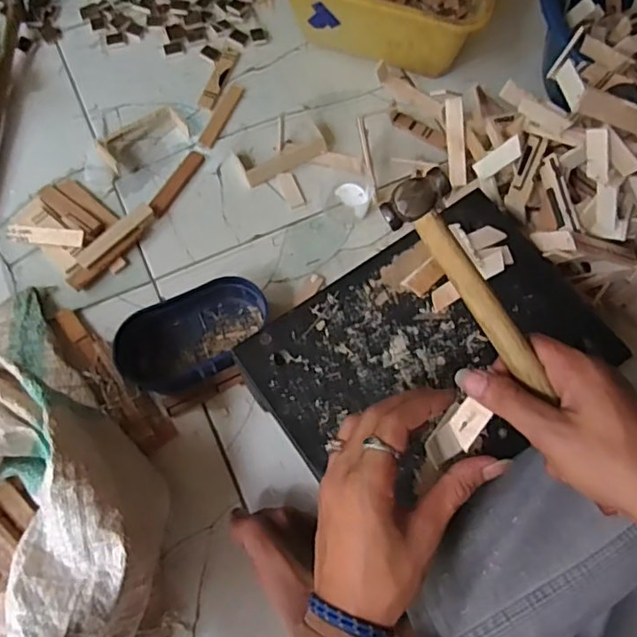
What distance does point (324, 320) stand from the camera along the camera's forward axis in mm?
496

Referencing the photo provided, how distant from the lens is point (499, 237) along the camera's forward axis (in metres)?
0.51

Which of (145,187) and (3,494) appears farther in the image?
(145,187)

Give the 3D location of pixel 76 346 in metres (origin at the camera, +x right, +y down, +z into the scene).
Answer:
(-0.247, 0.028, 0.610)

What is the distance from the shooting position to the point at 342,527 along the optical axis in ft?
1.11

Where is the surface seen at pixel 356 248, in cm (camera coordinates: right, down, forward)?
(4.4, -8.0, 66.2)

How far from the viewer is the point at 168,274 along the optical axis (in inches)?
25.95

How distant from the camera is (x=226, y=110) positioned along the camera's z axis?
2.387 feet

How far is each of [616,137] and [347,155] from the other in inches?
12.01

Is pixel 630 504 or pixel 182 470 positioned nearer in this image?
pixel 630 504

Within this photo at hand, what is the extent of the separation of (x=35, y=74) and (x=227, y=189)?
0.30 meters

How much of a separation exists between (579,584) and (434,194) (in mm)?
296

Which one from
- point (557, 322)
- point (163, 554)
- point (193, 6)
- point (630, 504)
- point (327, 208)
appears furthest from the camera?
point (193, 6)

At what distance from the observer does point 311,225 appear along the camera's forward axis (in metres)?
0.68

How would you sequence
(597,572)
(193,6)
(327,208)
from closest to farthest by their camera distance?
(597,572) < (327,208) < (193,6)

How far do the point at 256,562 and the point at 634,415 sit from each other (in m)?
0.33

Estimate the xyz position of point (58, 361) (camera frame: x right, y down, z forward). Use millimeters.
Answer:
(-257, 42, 592)

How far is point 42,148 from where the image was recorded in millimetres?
704

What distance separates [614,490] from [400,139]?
1.670ft

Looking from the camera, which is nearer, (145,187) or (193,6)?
(145,187)

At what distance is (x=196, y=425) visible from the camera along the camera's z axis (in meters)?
0.60

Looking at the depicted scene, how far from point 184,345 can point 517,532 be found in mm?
370

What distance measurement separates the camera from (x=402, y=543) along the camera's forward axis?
13.23 inches
